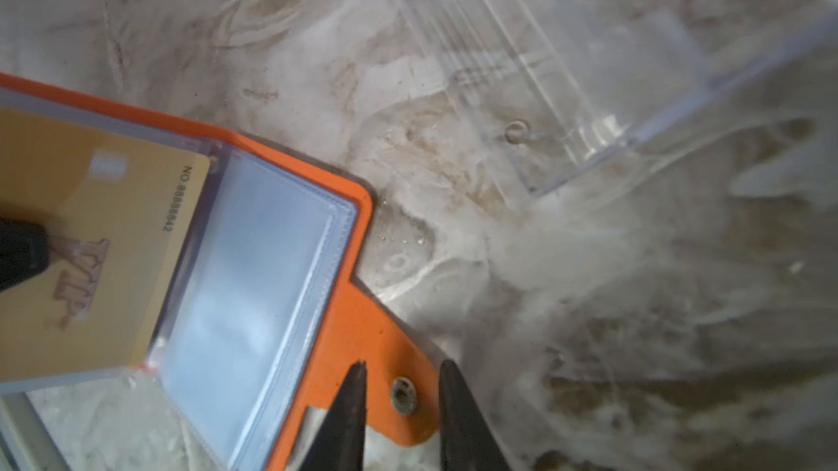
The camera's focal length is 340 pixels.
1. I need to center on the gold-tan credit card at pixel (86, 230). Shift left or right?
left
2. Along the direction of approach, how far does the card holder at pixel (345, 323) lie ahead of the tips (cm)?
~2.1 centimetres
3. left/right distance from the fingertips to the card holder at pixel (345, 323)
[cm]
left by 1.8 centimetres
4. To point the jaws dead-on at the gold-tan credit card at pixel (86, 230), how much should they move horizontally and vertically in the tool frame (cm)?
left by 10.3 centimetres; up by 2.7 centimetres
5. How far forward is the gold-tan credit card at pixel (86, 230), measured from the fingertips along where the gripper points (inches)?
~1.3 inches
